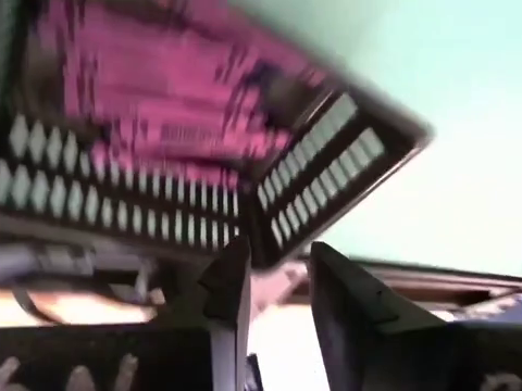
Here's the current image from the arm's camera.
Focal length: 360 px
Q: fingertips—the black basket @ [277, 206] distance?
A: ~2.8 inches
